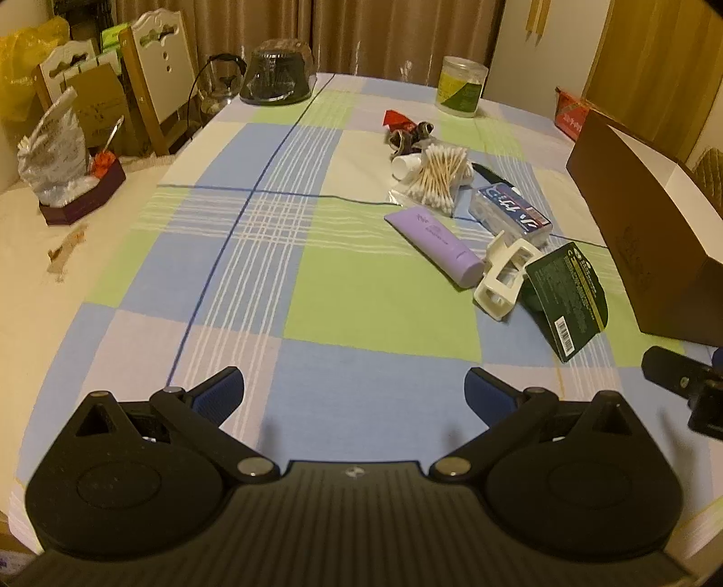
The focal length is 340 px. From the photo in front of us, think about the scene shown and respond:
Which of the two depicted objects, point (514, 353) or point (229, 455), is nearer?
point (229, 455)

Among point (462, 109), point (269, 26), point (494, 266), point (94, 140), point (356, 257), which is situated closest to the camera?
point (494, 266)

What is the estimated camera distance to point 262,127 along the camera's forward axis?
43.5cm

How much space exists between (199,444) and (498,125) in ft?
2.11

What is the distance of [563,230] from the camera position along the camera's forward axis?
34.9cm

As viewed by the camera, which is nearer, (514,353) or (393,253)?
(514,353)

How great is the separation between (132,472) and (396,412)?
176mm

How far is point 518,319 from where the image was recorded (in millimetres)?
258

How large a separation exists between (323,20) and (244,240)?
1.39 meters

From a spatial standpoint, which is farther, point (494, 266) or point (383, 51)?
point (383, 51)

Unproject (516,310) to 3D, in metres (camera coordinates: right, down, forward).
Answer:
(0.138, 0.019, 0.264)

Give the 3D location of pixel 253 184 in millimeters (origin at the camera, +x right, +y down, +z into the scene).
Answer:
(-111, -114, 345)

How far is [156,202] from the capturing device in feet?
1.04

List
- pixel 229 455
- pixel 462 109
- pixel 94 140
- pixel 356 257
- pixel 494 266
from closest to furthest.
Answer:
1. pixel 229 455
2. pixel 494 266
3. pixel 356 257
4. pixel 462 109
5. pixel 94 140

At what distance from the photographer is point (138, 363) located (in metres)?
0.20

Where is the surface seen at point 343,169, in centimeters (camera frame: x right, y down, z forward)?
(-1.4, -14.0, 37.7)

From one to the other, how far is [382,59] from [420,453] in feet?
5.26

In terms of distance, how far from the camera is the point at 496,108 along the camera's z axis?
59.0 cm

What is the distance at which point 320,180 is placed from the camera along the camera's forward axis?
35.8 centimetres

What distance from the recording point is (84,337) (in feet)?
0.69

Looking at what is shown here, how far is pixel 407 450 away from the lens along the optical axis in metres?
0.19

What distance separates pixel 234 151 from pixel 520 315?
379 mm

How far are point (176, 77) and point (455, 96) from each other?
970 millimetres
